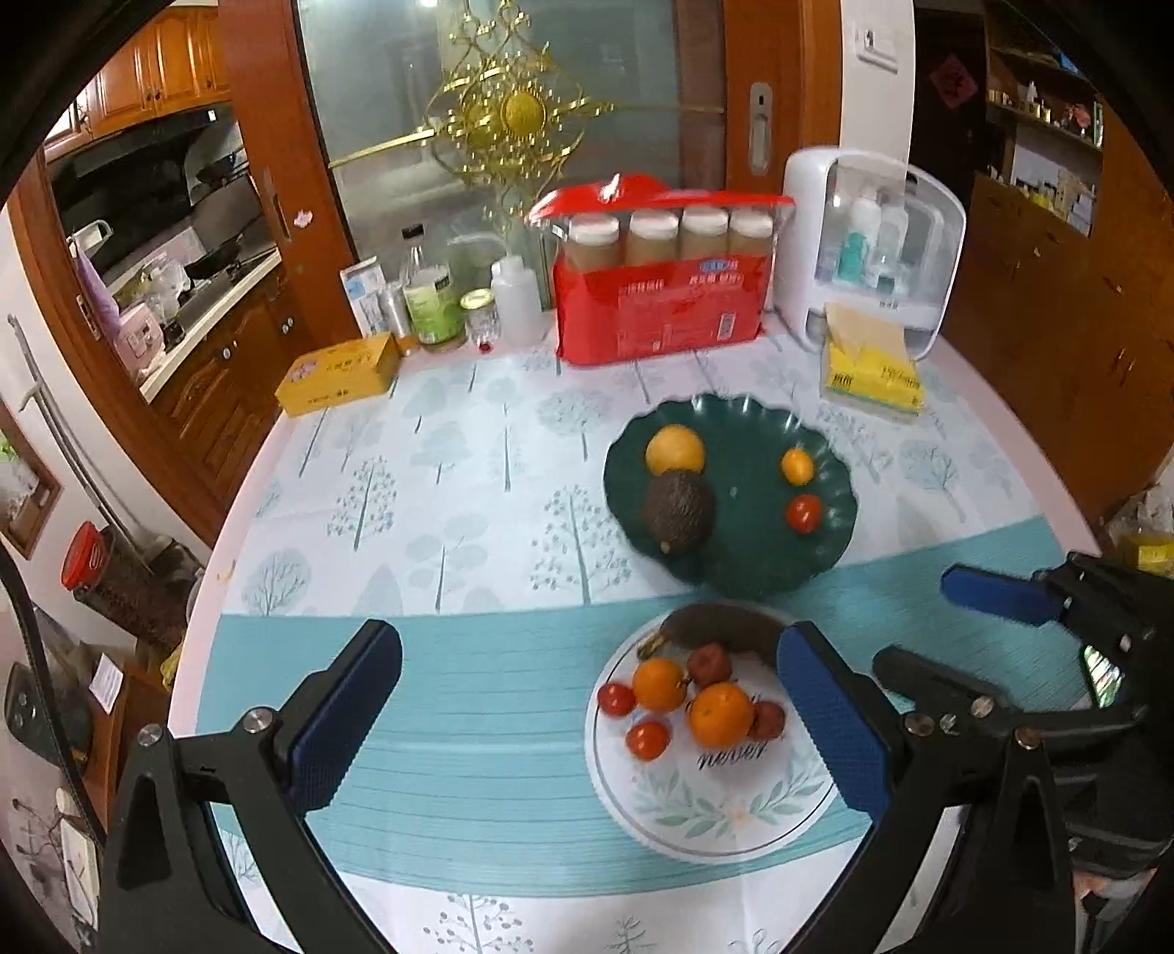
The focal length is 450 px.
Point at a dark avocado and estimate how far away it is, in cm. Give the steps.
Location: (679, 511)
Endpoints: (678, 470), (678, 554)
Size in the image = 554 - 470 = 84 px
Physical size ≈ 6.7 cm
Distance from the camera = focal length · physical size / size in the image = 450 · 6.7 / 84 = 35.9 cm
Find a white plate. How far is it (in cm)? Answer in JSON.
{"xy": [698, 806], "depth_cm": 24.8}
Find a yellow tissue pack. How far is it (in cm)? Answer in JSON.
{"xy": [866, 359], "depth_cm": 45.1}
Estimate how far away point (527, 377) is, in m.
0.565
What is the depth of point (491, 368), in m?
0.587
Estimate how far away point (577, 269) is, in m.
0.440
